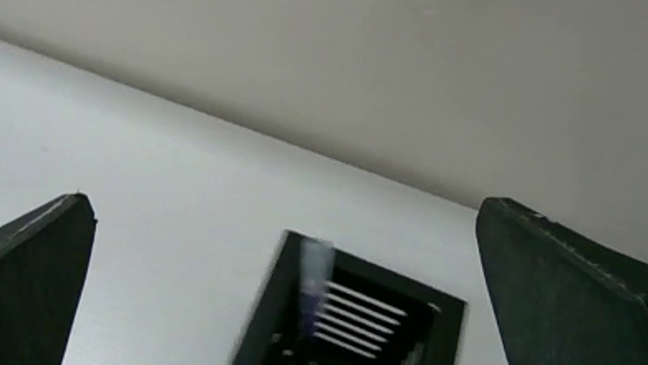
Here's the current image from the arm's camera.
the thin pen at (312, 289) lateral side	right
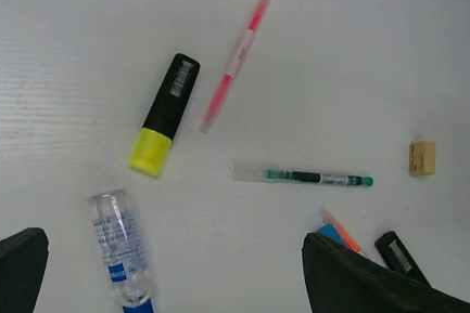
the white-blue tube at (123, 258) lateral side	left
